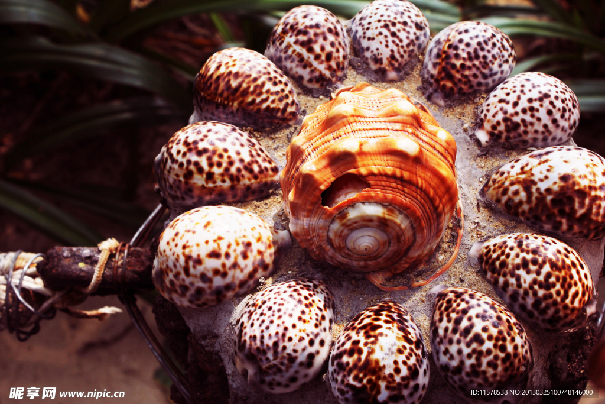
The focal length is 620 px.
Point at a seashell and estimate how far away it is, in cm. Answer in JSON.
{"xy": [371, 183], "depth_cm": 32.8}
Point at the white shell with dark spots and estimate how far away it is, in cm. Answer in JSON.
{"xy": [216, 255], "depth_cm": 34.2}
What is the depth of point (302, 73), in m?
0.410
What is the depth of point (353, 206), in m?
0.328
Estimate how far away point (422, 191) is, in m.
0.332
